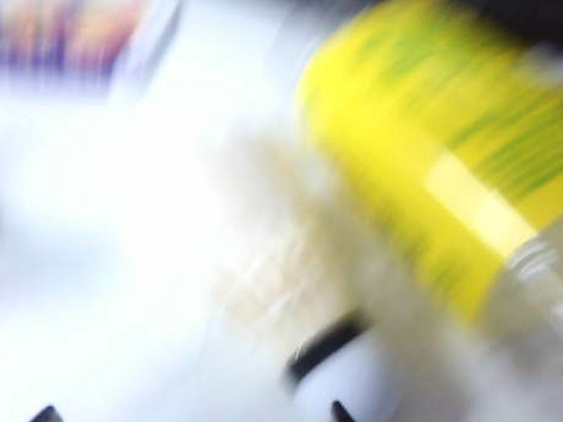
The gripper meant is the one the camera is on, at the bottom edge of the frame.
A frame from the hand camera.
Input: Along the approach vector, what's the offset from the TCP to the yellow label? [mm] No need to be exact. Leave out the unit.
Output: 57
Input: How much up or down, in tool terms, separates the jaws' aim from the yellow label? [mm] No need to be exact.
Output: up by 21
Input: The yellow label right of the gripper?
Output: yes
